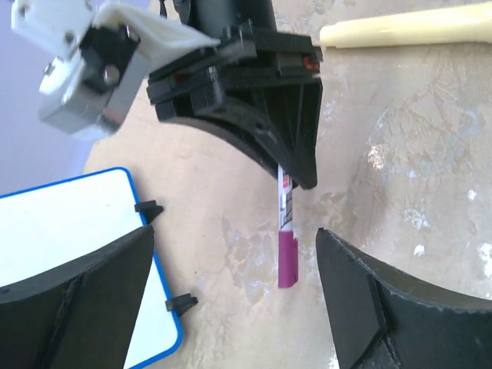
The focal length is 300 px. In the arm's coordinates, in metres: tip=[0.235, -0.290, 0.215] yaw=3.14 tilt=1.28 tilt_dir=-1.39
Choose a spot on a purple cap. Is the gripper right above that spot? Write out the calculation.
Purple cap: pixel (287, 244)
Where the gripper would land: (295, 258)
Offset right in the image: about -0.003 m
Offset up in the image: about 0.010 m
Image right, in the arm's axes = (cos(yaw), sin(yaw)) = (cos(3.14), sin(3.14)) = (-1.000, 0.002)
Image up, in the arm's axes = (-sin(yaw), cos(yaw)) = (-0.002, -1.000)
Move = offset right * image right + offset up * image up = -0.003 * (-1.000, 0.002) + 0.010 * (-0.002, -1.000) = (0.003, -0.010) m
Goal = tip + move = (0.235, -0.290) + (0.003, -0.010) = (0.238, -0.300) m
Distance to move = sqrt(0.003^2 + (-0.010)^2) = 0.010 m
Lined up (within 0.02 m)? 0.010 < 0.02, so yes
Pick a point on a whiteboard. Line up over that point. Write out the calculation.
Whiteboard: pixel (54, 223)
Where the gripper would land: (295, 258)
Offset right in the image: about -0.359 m
Offset up in the image: about 0.078 m
Image right, in the arm's axes = (cos(yaw), sin(yaw)) = (cos(3.14), sin(3.14)) = (-1.000, 0.002)
Image up, in the arm's axes = (-sin(yaw), cos(yaw)) = (-0.002, -1.000)
Move = offset right * image right + offset up * image up = -0.359 * (-1.000, 0.002) + 0.078 * (-0.002, -1.000) = (0.359, -0.079) m
Goal = tip + move = (0.235, -0.290) + (0.359, -0.079) = (0.594, -0.369) m
Distance to move = sqrt(0.359^2 + (-0.079)^2) = 0.368 m
Lined up to begin with (within 0.02 m)? 0.368 >= 0.02, so no
